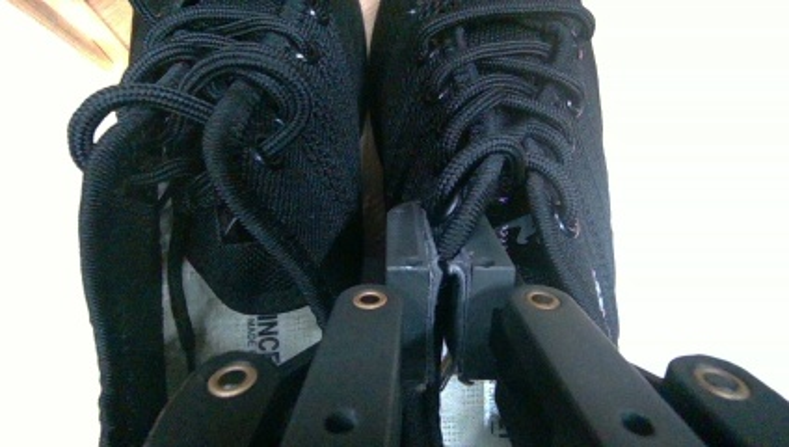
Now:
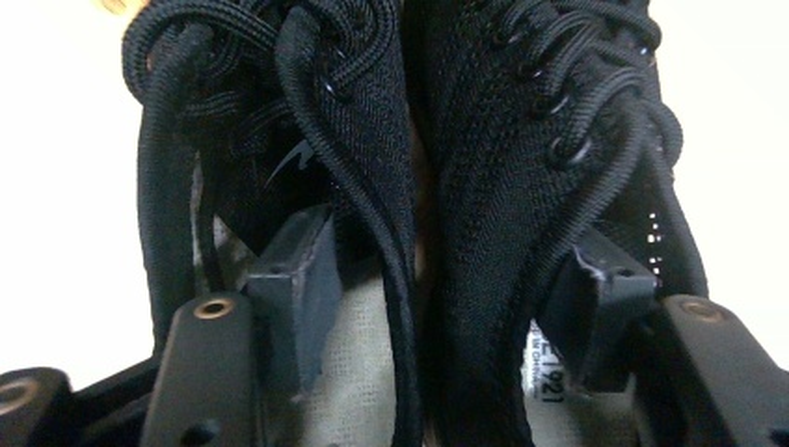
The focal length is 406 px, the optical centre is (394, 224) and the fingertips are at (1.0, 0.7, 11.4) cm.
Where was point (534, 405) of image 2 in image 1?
[492, 439]
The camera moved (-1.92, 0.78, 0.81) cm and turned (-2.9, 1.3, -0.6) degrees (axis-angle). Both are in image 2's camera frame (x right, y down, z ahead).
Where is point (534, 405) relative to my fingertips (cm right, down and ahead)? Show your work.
In image 1: (492, 439)
Lens distortion: small
With the camera's turn undone = (492, 439) rotated by (2.9, -1.3, 0.6) degrees = (478, 413)
Disparity in x = 478 - 534 = -56 px
Pixels from centre = 478 - 394 = 84 px
Depth = (focal length · move right - pixels from centre · move ahead) / disparity = (406 · (-1.92) - 84 · 0.81) / (-56) = (-779.52 - 68.04) / (-56) = -847.56 / (-56) = 15.1 cm
Right of the camera = (x - centre x) · depth / focal length = (534 - 394) · 15.1 / 406 = 5.2 cm
Down from the camera = (y - centre y) · depth / focal length = (405 - 224) · 15.1 / 406 = 6.7 cm
Offset = (right, down, depth) - fingertips = (5.2, 6.7, 15.1) - (1.0, 0.7, 11.4) = (4.2, 6.0, 3.7) cm
Would the fingertips close on that exact spot? no
